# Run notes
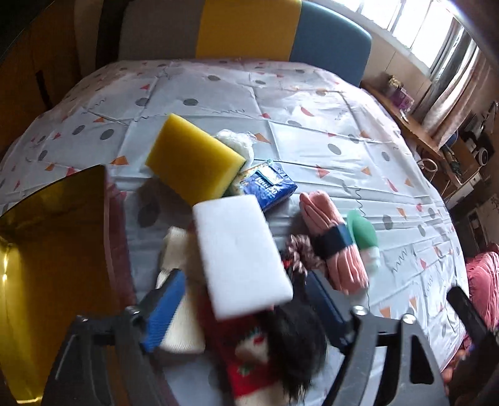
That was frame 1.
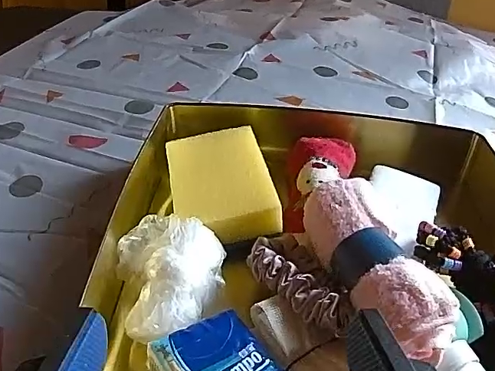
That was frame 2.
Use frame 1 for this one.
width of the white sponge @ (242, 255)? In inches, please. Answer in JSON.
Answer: {"estimate_in": 2.2}
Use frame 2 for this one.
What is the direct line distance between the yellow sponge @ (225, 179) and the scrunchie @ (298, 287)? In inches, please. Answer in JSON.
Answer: {"estimate_in": 4.0}
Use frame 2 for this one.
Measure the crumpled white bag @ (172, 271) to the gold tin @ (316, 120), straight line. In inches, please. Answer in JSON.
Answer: {"estimate_in": 7.6}
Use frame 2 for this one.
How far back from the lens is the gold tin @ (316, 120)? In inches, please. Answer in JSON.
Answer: {"estimate_in": 14.9}
